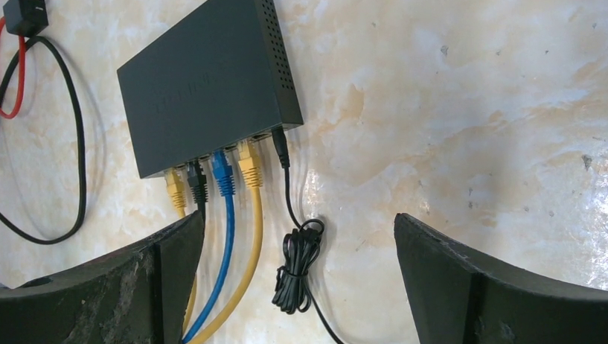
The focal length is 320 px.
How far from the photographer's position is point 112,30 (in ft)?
1.07

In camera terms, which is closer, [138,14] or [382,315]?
[382,315]

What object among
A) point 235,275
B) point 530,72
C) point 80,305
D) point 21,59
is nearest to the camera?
point 80,305

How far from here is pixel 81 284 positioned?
70 mm

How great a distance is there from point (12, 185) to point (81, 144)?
11.04 inches

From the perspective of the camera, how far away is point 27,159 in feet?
1.52

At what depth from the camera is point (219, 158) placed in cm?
23.9

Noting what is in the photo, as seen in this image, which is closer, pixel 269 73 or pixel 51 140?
pixel 269 73

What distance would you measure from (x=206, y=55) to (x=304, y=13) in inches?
2.90

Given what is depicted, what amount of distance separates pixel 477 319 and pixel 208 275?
9.67 inches

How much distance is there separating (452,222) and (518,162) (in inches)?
1.74

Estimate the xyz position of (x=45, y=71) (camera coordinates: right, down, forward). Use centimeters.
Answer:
(-33.1, -12.8, 41.1)

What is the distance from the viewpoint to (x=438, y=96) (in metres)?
0.17

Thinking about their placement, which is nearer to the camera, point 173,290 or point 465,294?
point 465,294

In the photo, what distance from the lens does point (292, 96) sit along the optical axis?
21.2cm

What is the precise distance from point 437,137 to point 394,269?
0.08m

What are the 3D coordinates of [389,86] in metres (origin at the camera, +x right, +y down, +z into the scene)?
(0.050, -0.050, 0.186)

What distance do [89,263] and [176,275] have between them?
3.2 centimetres

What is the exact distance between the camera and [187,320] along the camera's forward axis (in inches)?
11.34

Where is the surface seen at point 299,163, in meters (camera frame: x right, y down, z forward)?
(-0.003, -0.006, 0.223)

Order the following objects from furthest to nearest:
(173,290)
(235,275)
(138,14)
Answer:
(138,14), (235,275), (173,290)

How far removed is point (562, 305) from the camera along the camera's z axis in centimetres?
5.2

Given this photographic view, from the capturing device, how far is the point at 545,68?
0.15 m
